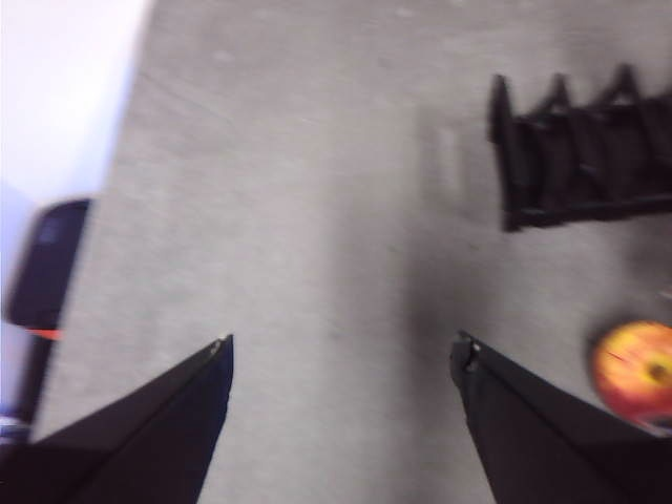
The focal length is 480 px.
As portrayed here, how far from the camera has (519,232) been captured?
44.0 cm

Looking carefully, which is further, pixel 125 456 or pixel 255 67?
pixel 255 67

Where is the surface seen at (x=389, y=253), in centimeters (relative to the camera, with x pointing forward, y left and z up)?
(45.7, -4.3, -0.1)

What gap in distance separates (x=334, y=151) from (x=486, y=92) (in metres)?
0.177

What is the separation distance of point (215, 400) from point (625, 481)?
86mm

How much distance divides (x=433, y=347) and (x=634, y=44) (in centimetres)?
39.6

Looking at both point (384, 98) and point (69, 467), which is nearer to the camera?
point (69, 467)

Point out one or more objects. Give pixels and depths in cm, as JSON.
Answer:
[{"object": "apple", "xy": [635, 370], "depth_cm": 31.6}]

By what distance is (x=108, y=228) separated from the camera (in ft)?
1.774

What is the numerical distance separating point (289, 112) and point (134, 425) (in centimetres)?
51.8

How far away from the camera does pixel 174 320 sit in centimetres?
47.1

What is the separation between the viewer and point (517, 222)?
1.415ft

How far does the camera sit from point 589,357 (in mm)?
383

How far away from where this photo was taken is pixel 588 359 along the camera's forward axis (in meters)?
0.382

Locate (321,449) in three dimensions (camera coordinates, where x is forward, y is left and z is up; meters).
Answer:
(0.392, 0.018, -0.162)

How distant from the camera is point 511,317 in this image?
1.336ft

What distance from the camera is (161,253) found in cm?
51.0

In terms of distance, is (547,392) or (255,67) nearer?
(547,392)
